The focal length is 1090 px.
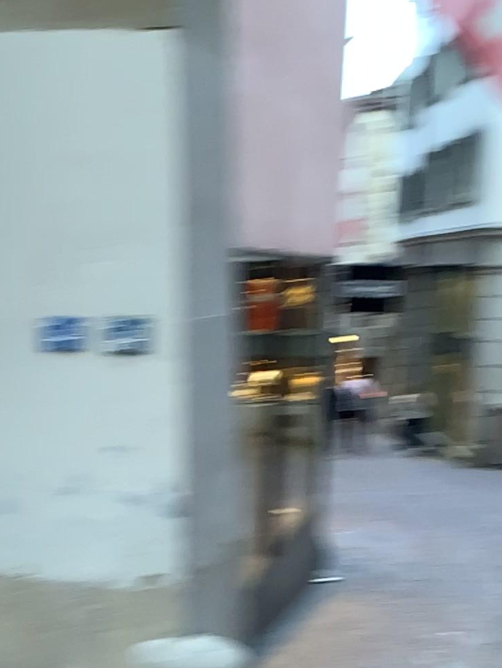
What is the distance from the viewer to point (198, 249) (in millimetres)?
3590

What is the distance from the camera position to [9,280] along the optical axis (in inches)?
145

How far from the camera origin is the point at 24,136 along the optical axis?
367 centimetres

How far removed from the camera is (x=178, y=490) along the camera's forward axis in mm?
3604

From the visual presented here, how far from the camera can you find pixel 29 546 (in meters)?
3.68

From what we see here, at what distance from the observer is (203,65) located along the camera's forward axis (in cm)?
357

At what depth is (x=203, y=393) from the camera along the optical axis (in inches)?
142

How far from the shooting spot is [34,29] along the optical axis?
12.0 feet

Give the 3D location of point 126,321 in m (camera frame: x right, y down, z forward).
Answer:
(-0.41, -0.04, 3.62)

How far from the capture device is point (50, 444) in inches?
145

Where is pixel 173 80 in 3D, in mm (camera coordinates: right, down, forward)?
(-256, -822, 3580)
